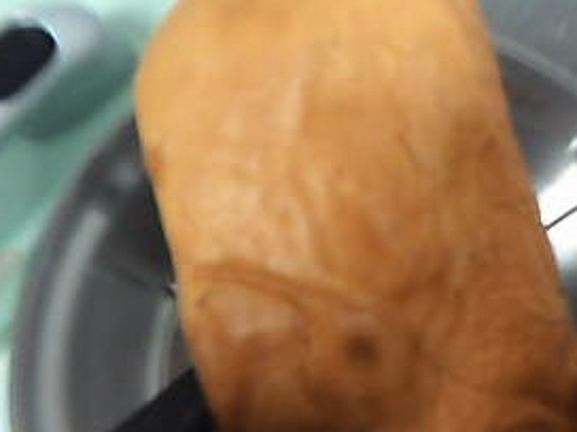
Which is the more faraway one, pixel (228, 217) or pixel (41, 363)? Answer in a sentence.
For pixel (228, 217) versus pixel (41, 363), the deeper object is pixel (41, 363).
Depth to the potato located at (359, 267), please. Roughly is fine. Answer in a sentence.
From where the picture was taken, the potato located at (359, 267) is about 11 centimeters away.
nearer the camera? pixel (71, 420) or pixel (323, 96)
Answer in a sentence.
Between pixel (71, 420) and pixel (323, 96), the one that comes first in depth is pixel (323, 96).
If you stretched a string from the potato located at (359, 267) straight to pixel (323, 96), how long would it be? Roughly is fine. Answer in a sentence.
In the real scene, the potato located at (359, 267) and pixel (323, 96) are separated by 2 centimeters, point to point.
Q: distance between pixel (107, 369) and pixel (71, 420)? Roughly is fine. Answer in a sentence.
The vector from pixel (107, 369) to pixel (71, 420) has a length of 2 centimeters.
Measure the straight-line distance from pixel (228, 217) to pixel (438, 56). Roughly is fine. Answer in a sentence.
The real-world distance between pixel (228, 217) and pixel (438, 56) is approximately 3 centimeters.
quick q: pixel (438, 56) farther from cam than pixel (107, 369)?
no
